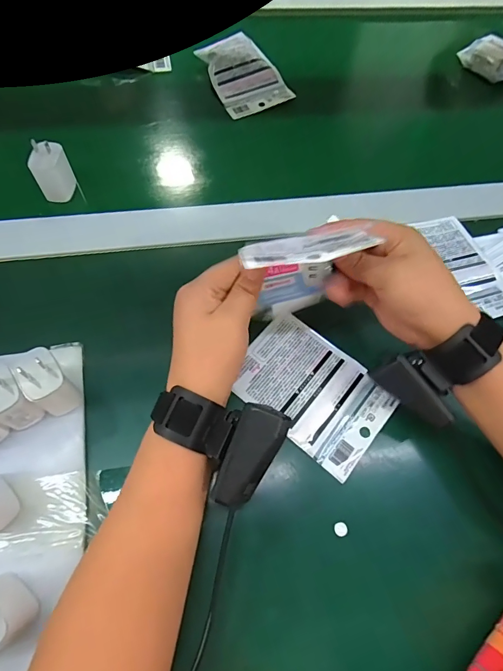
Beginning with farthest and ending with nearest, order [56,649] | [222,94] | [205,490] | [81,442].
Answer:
[222,94]
[81,442]
[205,490]
[56,649]

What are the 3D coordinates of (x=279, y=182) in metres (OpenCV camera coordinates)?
(0.114, -0.617, 1.545)

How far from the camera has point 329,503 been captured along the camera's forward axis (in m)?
0.32

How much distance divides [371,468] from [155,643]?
0.20m

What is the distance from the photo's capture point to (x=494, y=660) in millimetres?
260

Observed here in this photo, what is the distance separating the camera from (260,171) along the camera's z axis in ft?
4.88

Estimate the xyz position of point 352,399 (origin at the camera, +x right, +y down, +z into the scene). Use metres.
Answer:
(0.093, 0.058, 0.351)

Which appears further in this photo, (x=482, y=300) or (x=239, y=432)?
(x=482, y=300)

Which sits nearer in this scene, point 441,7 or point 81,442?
point 81,442

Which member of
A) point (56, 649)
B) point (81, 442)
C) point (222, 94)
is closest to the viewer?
point (56, 649)

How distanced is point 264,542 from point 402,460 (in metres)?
0.14

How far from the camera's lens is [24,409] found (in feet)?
0.96

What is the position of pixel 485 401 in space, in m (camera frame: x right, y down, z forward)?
(0.175, 0.049, 0.287)

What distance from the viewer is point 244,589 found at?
0.28m

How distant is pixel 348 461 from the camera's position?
32.9cm

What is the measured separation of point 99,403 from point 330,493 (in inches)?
8.31

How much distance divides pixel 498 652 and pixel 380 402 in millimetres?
186

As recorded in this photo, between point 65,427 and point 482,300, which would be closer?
point 65,427

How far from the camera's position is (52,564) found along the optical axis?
279 mm

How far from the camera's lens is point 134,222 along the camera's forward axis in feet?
1.41

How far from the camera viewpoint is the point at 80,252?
40.5 centimetres

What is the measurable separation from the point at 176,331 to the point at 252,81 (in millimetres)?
452

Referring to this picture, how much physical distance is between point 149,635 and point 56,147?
43.9 cm
